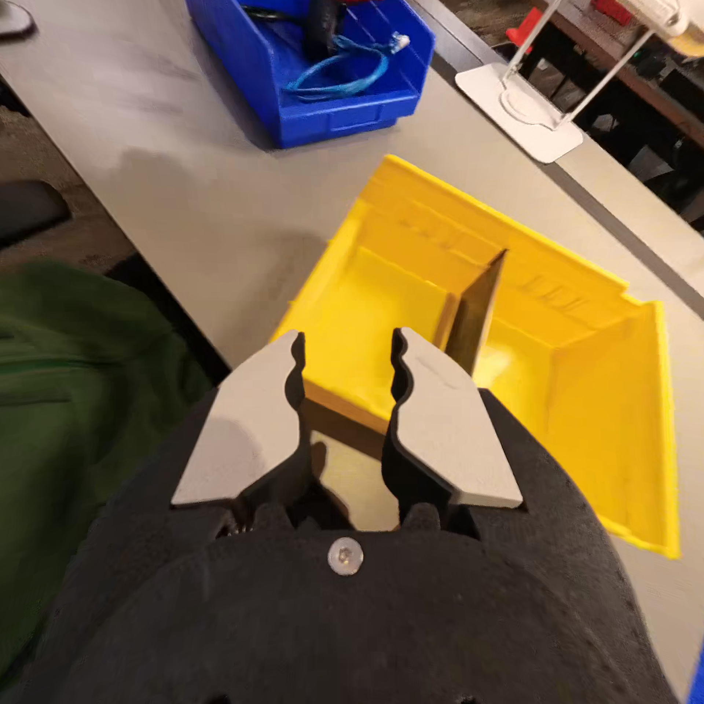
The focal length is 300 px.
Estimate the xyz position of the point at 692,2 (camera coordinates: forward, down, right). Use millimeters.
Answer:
(372, -440, 428)

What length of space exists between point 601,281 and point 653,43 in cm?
166.9

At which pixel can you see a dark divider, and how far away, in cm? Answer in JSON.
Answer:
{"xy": [476, 304], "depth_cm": 28.3}

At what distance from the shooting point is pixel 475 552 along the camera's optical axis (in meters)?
0.05

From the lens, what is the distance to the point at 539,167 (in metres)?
0.48

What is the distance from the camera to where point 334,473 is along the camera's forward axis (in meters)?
0.25

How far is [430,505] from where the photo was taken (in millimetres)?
60

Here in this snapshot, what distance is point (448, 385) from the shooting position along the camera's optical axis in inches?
3.69

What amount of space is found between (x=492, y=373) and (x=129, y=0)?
678 millimetres

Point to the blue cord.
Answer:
[335, 85]

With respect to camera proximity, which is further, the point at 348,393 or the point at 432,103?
the point at 432,103

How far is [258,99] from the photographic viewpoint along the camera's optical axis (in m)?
0.35

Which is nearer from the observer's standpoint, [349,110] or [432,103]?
[349,110]

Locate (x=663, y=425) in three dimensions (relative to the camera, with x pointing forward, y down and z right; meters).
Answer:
(0.220, 0.055, 0.233)

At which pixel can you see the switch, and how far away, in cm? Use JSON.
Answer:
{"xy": [320, 26], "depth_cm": 40.2}

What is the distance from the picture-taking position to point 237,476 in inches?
2.62

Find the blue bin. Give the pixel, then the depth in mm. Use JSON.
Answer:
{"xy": [343, 118], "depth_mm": 362}

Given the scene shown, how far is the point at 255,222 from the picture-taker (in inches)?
12.75

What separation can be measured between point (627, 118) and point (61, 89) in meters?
1.91

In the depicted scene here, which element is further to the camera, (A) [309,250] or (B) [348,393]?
(A) [309,250]

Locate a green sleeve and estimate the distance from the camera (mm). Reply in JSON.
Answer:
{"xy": [76, 381], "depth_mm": 276}

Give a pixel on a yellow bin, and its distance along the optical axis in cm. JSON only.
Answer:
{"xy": [571, 418], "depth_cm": 29.2}

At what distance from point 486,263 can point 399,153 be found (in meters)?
0.24
